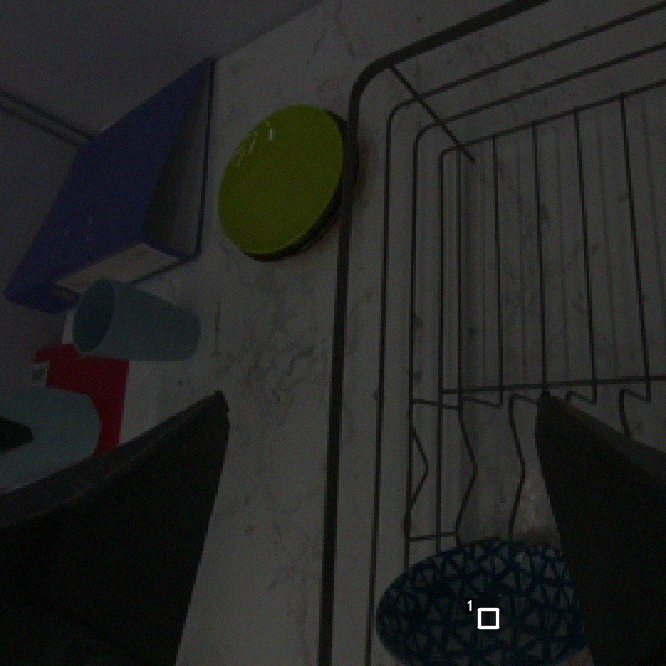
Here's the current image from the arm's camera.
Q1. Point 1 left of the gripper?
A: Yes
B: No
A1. B

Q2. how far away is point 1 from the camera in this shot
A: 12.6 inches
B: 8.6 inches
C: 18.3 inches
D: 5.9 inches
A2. A

